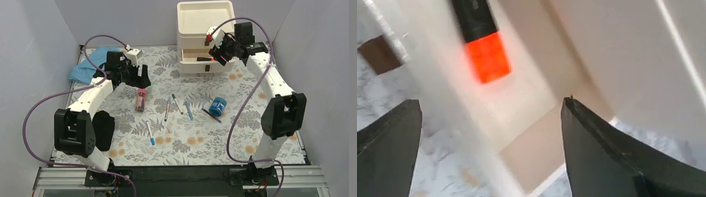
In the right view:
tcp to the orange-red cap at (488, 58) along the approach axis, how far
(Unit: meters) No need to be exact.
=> 0.09
